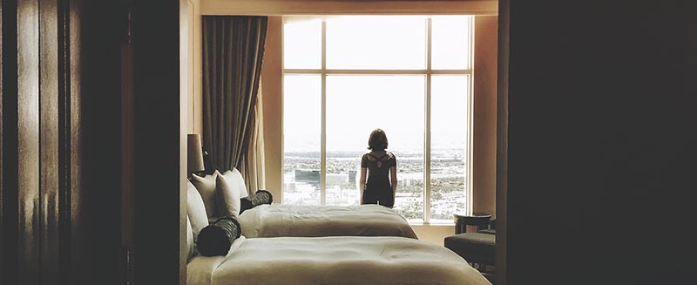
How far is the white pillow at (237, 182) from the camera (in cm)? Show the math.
Edge pixels: (229, 170), (245, 196)
Physical size ≈ 30.6 cm
Apparent size = sqrt((245 - 229)^2 + (196 - 170)^2) = 31 px
Focal length ≈ 540 px
Depth = focal length * physical size / apparent size = 540 * 30.6 / 31 = 533.0 cm
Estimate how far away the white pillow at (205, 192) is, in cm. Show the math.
Edge pixels: (207, 174), (209, 217)
Physical size ≈ 33.5 cm
Apparent size = sqrt((209 - 207)^2 + (217 - 174)^2) = 43 px
Depth = focal length * physical size / apparent size = 540 * 33.5 / 43 = 420.7 cm
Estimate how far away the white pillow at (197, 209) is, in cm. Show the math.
Edge pixels: (187, 181), (201, 229)
Physical size ≈ 31.2 cm
Apparent size = sqrt((201 - 187)^2 + (229 - 181)^2) = 50 px
Depth = focal length * physical size / apparent size = 540 * 31.2 / 50 = 337.0 cm
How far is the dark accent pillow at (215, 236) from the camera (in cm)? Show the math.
Edge pixels: (197, 235), (241, 235)
Physical size ≈ 25.4 cm
Apparent size = 241 - 197 = 44 px
Depth = focal length * physical size / apparent size = 540 * 25.4 / 44 = 311.7 cm
